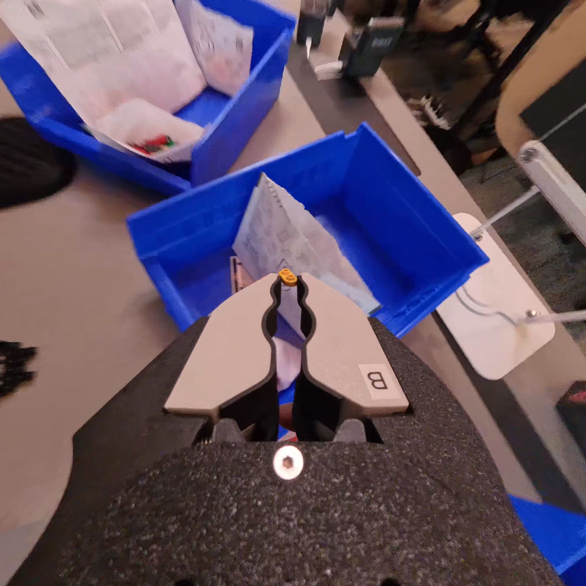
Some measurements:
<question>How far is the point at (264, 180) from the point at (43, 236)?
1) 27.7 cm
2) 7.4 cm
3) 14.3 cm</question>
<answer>1)</answer>
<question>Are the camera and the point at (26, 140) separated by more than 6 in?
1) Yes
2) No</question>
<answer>1)</answer>
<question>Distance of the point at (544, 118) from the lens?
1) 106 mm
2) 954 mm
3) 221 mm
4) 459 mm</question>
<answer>3)</answer>
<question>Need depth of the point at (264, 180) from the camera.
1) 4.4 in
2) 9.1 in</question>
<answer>2)</answer>
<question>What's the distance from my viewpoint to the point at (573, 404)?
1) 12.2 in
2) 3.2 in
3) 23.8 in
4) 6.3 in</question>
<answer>1)</answer>
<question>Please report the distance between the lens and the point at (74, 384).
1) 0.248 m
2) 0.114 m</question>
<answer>1)</answer>
